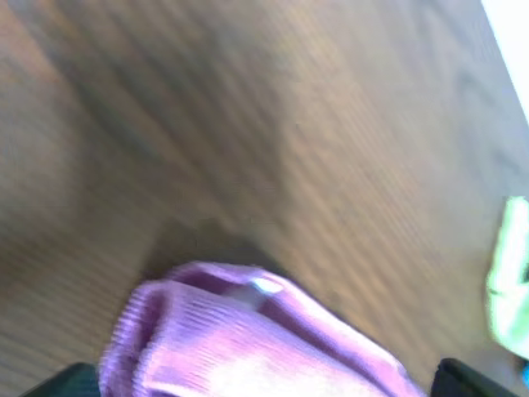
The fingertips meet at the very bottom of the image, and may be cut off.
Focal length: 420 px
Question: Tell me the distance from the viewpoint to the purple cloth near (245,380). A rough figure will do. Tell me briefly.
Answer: Roughly 0.19 meters.

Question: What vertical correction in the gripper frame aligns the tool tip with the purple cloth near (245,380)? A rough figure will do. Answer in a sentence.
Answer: Shift 0.07 meters down.

